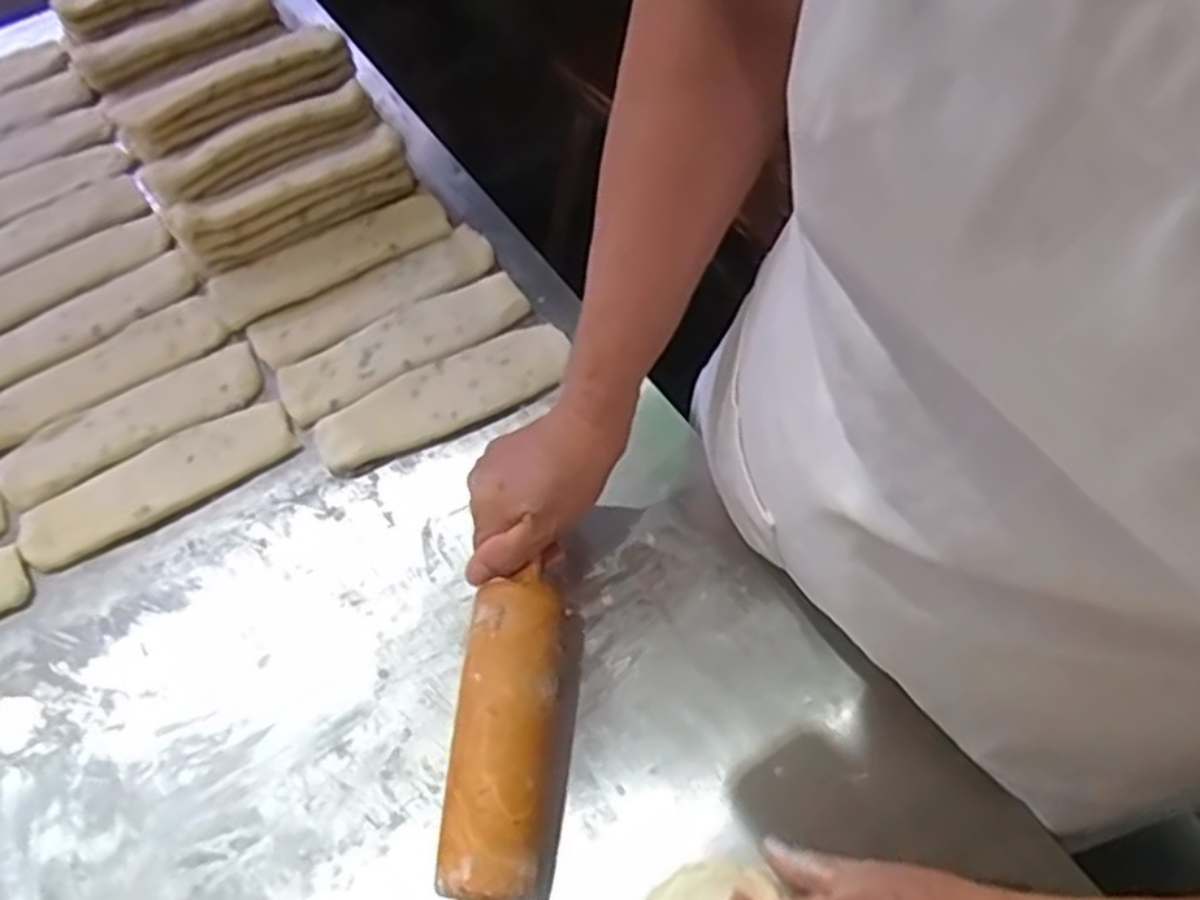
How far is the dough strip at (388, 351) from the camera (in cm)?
68.2
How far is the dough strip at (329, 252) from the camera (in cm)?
72.1
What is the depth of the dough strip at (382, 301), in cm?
70.3
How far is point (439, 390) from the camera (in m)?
0.651
